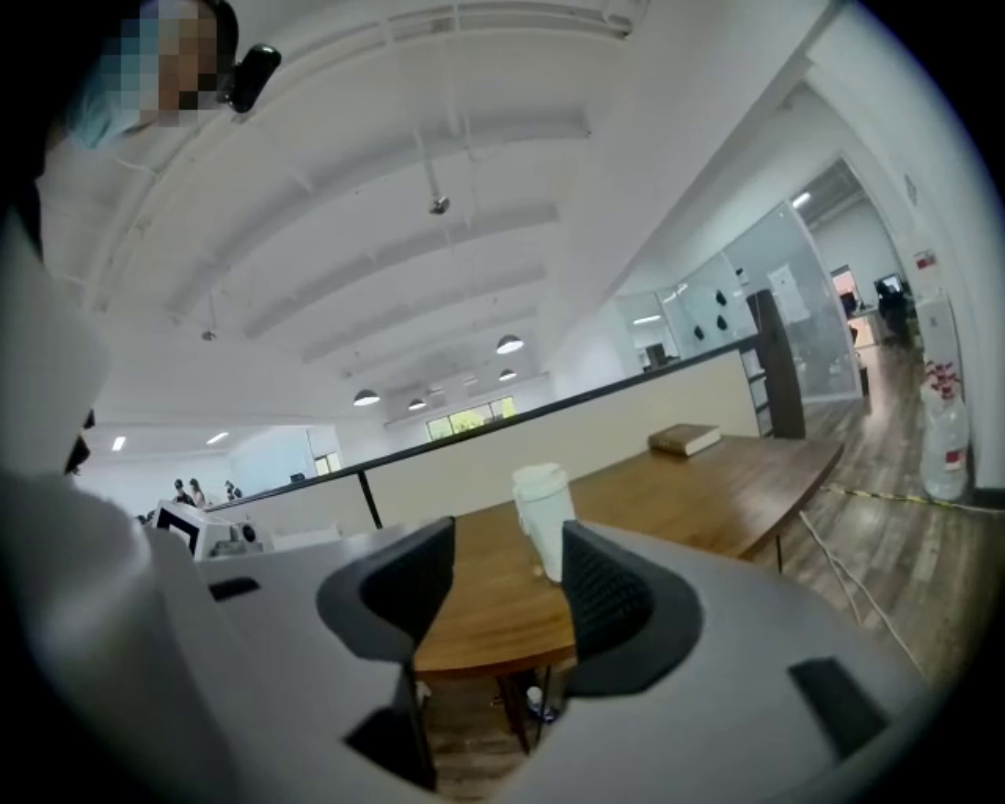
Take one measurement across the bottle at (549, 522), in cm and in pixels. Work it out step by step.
Physical size ≈ 7.9 cm
Opposite edges: (522, 528), (575, 517)
Apparent size = √((575 − 522)² + (528 − 517)²) = 54 px
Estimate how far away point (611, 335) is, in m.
3.368
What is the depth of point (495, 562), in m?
0.443
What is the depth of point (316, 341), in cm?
373.6
